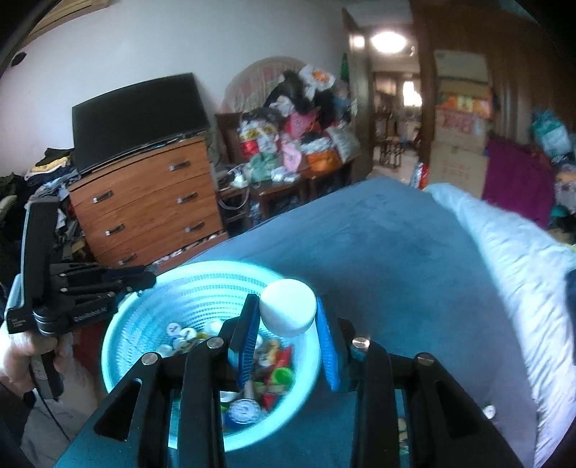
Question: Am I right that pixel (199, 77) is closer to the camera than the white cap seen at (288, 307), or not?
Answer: Nope.

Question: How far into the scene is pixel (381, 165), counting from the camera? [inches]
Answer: 134 in.

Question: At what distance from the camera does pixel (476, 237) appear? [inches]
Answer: 22 in.

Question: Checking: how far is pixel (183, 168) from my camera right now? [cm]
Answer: 102 cm.

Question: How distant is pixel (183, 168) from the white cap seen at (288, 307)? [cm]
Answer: 114 cm.

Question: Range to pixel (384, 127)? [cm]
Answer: 319 cm.

